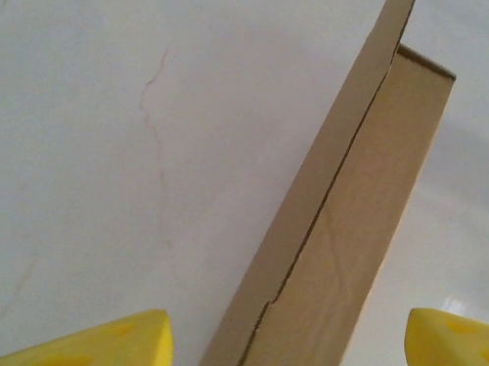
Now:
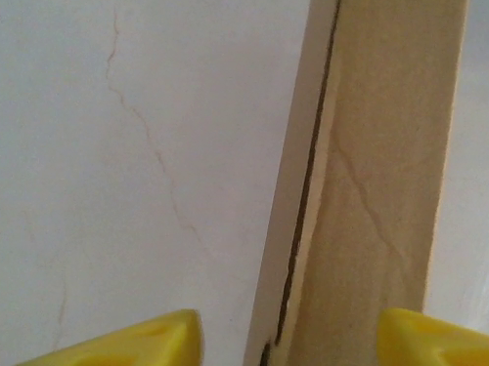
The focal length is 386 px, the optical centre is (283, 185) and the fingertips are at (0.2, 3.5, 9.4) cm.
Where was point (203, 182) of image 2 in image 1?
[192, 207]
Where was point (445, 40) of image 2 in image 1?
[412, 159]
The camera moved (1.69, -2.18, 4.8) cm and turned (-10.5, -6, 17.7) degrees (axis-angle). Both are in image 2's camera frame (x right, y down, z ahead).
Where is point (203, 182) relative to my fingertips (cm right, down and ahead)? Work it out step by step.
Same point in image 1: (192, 207)
Lens distortion: small
Corrected for the turn = (192, 207) rotated by (10.5, 6, -17.7) degrees = (233, 157)
Shift in x = 233 - 203 = 30 px
Pixels from centre = 233 - 283 = -50 px
Depth = (focal length * move right - pixels from centre * move ahead) / shift = (386 * 1.69 - (-50) * 4.8) / 30 = (652.34 - (-240)) / 30 = 892.34 / 30 = 29.7 cm
Right of the camera = (x - centre x) * depth / focal length = (203 - 283) * 29.7 / 386 = -6.2 cm
Down from the camera = (y - centre y) * depth / focal length = (182 - 185) * 29.7 / 386 = -0.2 cm
From the fingertips = (right, down, depth) - fingertips = (-6.2, -0.2, 29.7) - (0.2, 3.5, 9.4) = (-6.4, -3.7, 20.3) cm
Between the fingers? no
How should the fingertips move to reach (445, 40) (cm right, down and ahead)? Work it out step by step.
Same point in image 1: (412, 159)
Lens distortion: small
Corrected for the turn = (412, 159) rotated by (10.5, 6, -17.7) degrees = (438, 36)
Shift in x = 438 - 445 = -7 px, too small to triangulate
Estimated depth ~ 14.3 cm
Right of the camera ~ 6.1 cm
Down from the camera ~ -5.5 cm
From the fingertips = (right, down, depth) - fingertips = (6.1, -5.5, 14.3) - (0.2, 3.5, 9.4) = (5.9, -9.0, 4.9) cm
Between the fingers? no
